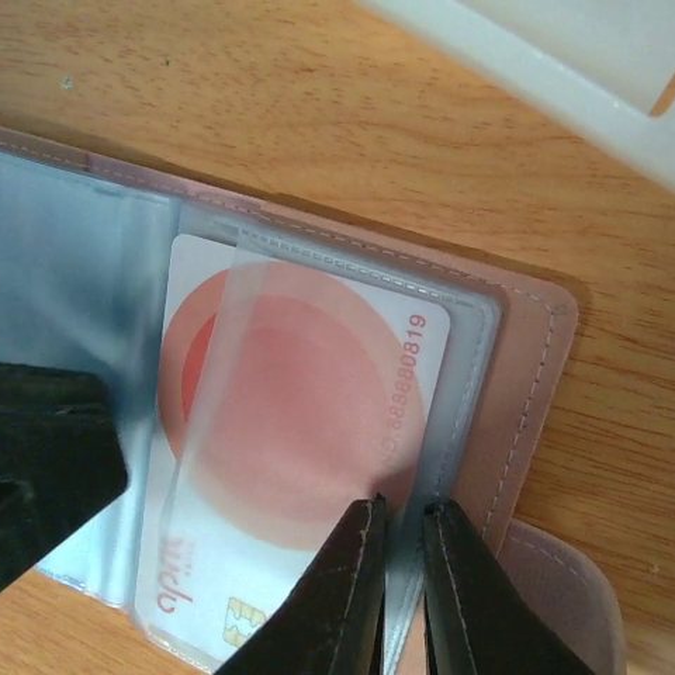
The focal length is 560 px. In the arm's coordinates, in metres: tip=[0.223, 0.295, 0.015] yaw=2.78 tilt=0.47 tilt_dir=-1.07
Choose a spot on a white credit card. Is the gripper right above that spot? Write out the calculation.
White credit card: at (318, 371)
Going straight down, the gripper lands at: (408, 524)
Offset right in the image ≈ -0.016 m
Offset up in the image ≈ 0.026 m
Image right, in the arm's axes = (cos(yaw), sin(yaw)) = (cos(2.78), sin(2.78)) = (-0.935, 0.354)
Image up, in the arm's axes = (-sin(yaw), cos(yaw)) = (-0.354, -0.935)
Move = offset right * image right + offset up * image up = -0.016 * (-0.935, 0.354) + 0.026 * (-0.354, -0.935) = (0.006, -0.030) m
New position = tip + move = (0.223, 0.295) + (0.006, -0.030) = (0.229, 0.265) m
Length of the move = sqrt(0.006^2 + (-0.030)^2) = 0.031 m
Lined up (within 0.02 m)? 0.031 >= 0.02, so no
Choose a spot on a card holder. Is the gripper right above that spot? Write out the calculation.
Card holder: at (72, 235)
Going straight down, the gripper lands at: (408, 524)
Offset right in the image ≈ -0.073 m
Offset up in the image ≈ 0.051 m
Image right, in the arm's axes = (cos(yaw), sin(yaw)) = (cos(2.78), sin(2.78)) = (-0.935, 0.354)
Image up, in the arm's axes = (-sin(yaw), cos(yaw)) = (-0.354, -0.935)
Move = offset right * image right + offset up * image up = -0.073 * (-0.935, 0.354) + 0.051 * (-0.354, -0.935) = (0.050, -0.074) m
New position = tip + move = (0.223, 0.295) + (0.050, -0.074) = (0.273, 0.221) m
Length of the move = sqrt(0.050^2 + (-0.074)^2) = 0.089 m
Lined up (within 0.02 m)? 0.089 >= 0.02, so no
